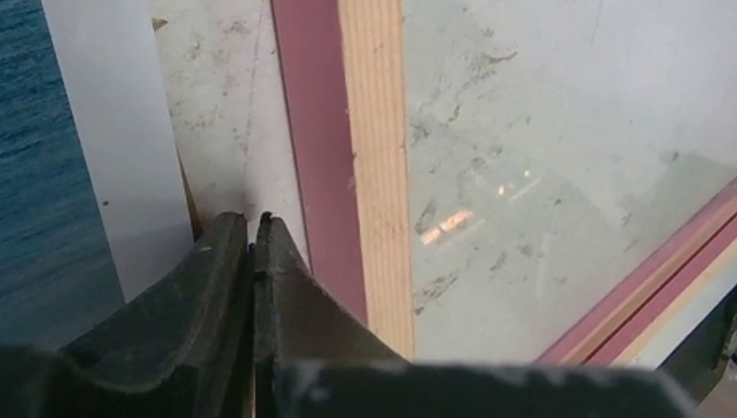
<question>The surface at (492, 168) and the surface at (297, 106): which is further from the camera?</question>
<answer>surface at (492, 168)</answer>
<question>What's the depth to the surface at (323, 49) in cm?</question>
<answer>13.6</answer>
<question>Depth reading at the surface at (150, 158) in cm?</question>
<answer>12.3</answer>
<question>Give me the depth of the surface at (476, 139). (Unit: cm)</question>
<answer>20.6</answer>
<question>dist the surface at (596, 299) to the surface at (150, 158) in cm?</question>
<answer>26.9</answer>
<question>dist the surface at (492, 168) to the surface at (476, 139) in cm?</question>
<answer>1.8</answer>
<question>Let me know the depth of the surface at (596, 299). (Unit: cm)</question>
<answer>34.5</answer>
